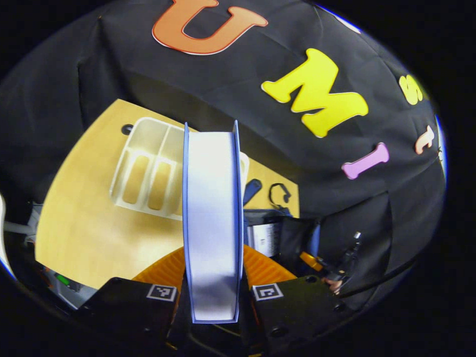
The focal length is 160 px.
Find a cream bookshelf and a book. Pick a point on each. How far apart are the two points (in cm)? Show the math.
Cream bookshelf: pixel (146, 169), depth: about 46.8 cm
Book: pixel (211, 217), depth: about 10.5 cm
Offset across the image: about 22.4 cm
Depth offset = 46.8 - 10.5 = 36.3 cm
Straight-line distance = sqrt(offset across the image^2 + depth offset^2) = sqrt(22.4^2 + 36.3^2) = 42.7 cm
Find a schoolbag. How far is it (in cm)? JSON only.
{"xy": [291, 232], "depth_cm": 50.9}
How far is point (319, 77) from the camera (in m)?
0.289
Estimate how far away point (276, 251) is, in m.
0.547
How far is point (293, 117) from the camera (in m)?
0.464
